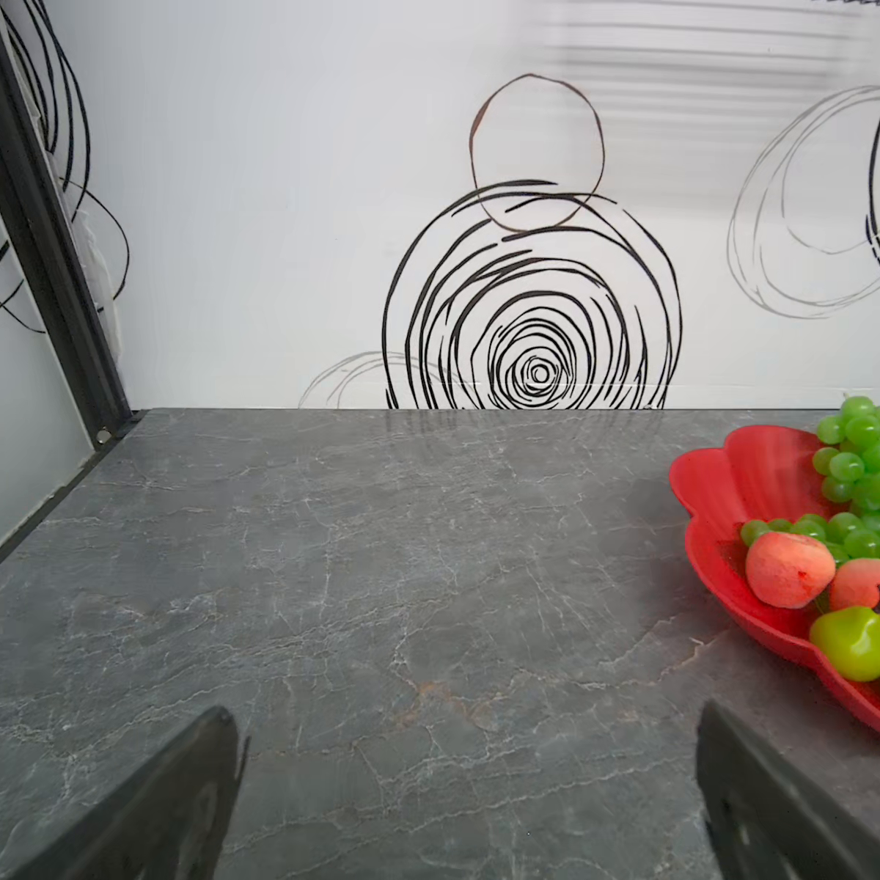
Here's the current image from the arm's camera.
The forward offset of the red scalloped fruit bowl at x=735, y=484 from the gripper's fingertips along the gripper's pointing direction is 23.5 centimetres.
The arm's lateral step to align the jaws with the red scalloped fruit bowl is 18.8 centimetres right.
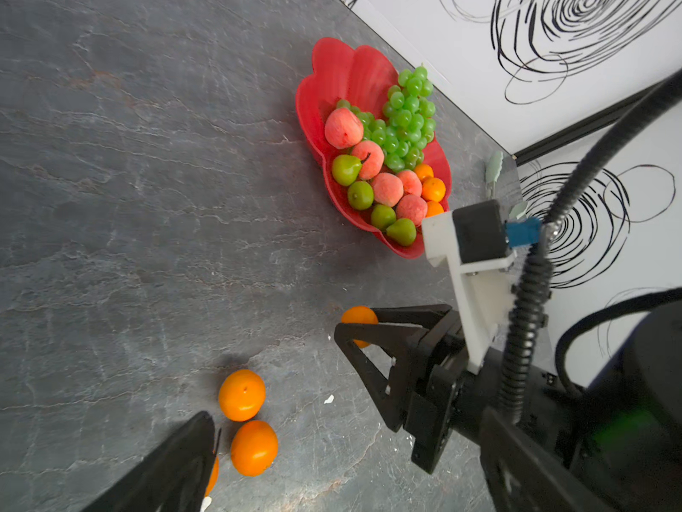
The forward offset of the red scalloped fruit bowl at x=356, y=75 from the gripper's fingertips along the gripper's pointing direction is 35.8 centimetres.
The arm's lateral step to align the jaws with the red scalloped fruit bowl is 1.0 centimetres right.
